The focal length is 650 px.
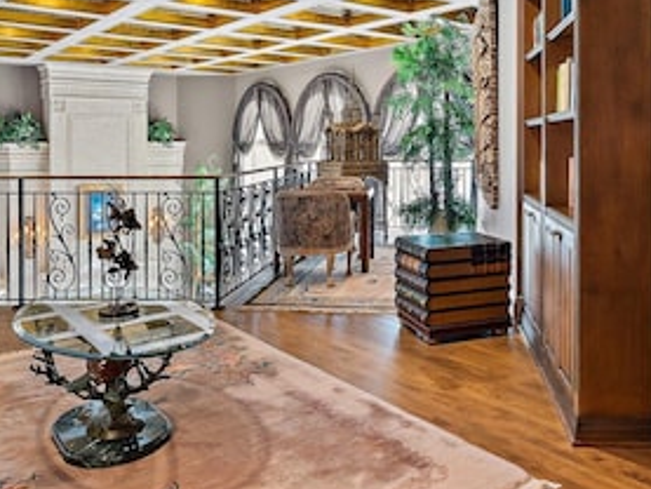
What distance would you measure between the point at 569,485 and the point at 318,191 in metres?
3.59

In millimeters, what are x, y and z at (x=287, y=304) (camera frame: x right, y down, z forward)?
(-235, 395, 4806)

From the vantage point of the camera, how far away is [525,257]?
11.9ft

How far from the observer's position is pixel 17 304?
521 centimetres

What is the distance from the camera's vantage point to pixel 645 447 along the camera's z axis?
2.30 metres

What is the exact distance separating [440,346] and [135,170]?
29.8ft

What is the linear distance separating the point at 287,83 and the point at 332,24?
13.5 ft

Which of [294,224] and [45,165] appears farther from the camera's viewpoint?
[45,165]

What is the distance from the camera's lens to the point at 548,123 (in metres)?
3.00

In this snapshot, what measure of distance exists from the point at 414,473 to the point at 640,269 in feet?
3.44

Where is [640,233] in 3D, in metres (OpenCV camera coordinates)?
(1.12, -0.04, 2.19)

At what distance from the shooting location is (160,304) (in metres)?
3.07

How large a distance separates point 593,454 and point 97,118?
10464 millimetres

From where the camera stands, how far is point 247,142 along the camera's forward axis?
12.7 meters

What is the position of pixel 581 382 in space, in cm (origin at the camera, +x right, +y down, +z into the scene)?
(93, 49, 233)

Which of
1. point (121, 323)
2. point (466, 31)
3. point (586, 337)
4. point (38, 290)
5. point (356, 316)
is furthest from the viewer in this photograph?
point (38, 290)

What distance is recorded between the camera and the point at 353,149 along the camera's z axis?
284 inches

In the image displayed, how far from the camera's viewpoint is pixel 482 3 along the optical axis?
432 cm

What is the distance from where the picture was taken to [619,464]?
2216mm

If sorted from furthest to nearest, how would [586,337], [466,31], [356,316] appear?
[466,31] > [356,316] > [586,337]

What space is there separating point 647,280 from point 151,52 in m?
8.49

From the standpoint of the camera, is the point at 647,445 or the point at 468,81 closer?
the point at 647,445

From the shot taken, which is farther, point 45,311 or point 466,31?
point 466,31
